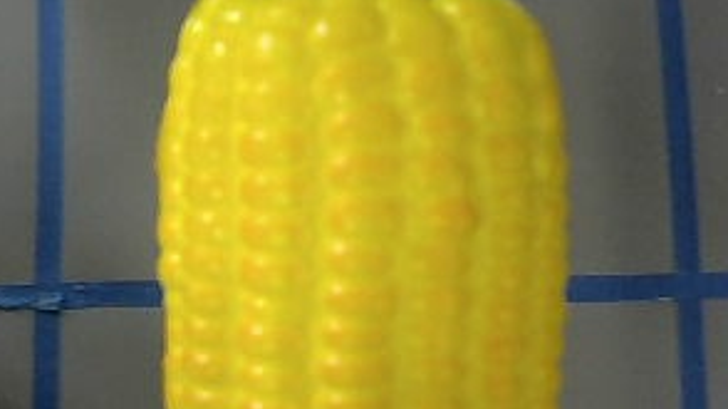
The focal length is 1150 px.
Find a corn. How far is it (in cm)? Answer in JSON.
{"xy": [365, 137], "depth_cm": 11.9}
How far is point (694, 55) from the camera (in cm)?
43.9
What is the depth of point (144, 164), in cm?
43.4
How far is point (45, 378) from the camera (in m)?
0.43
